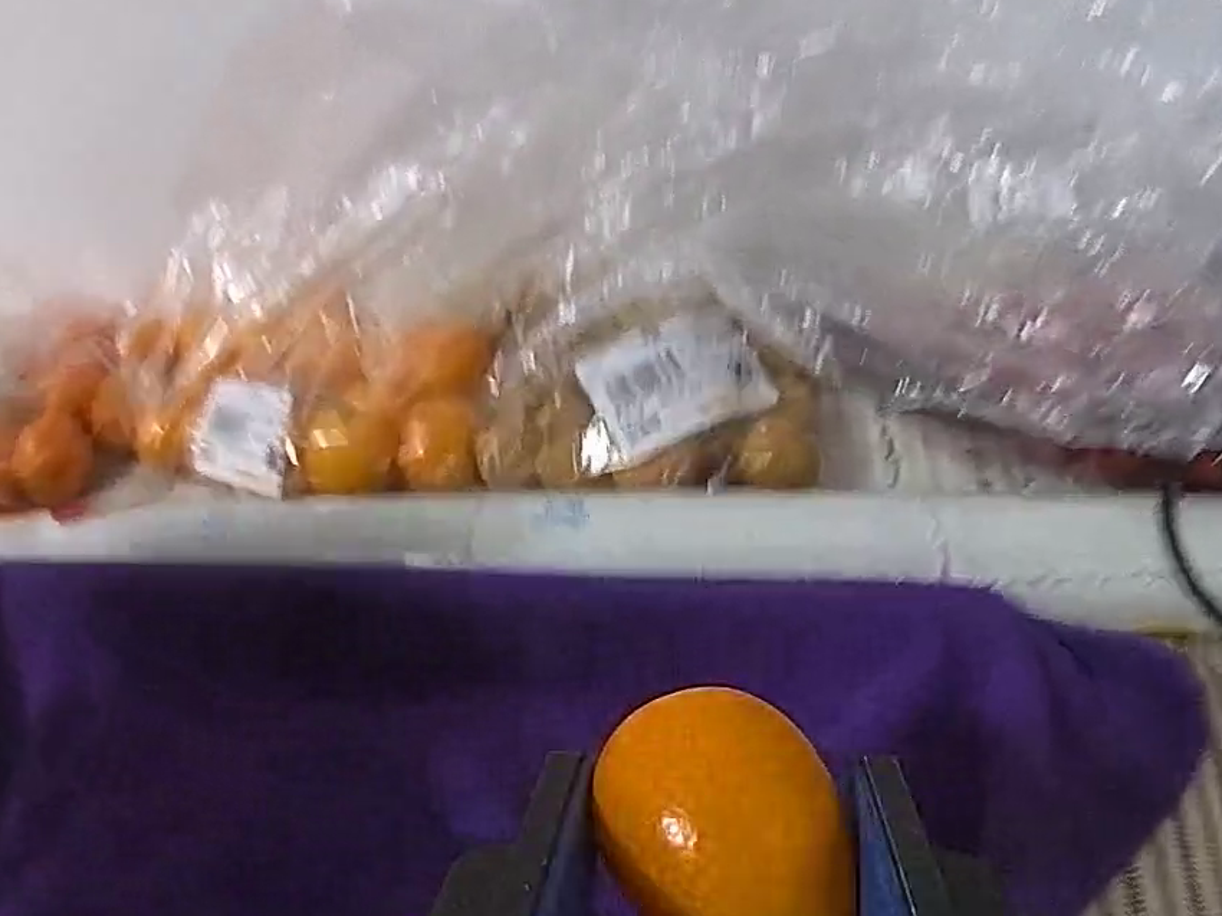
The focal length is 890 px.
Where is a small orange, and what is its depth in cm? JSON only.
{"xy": [716, 811], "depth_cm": 10.1}
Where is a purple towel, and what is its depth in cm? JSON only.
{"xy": [213, 780], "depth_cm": 21.2}
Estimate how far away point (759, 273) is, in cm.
24.4
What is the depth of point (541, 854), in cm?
9.0
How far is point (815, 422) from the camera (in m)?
0.273
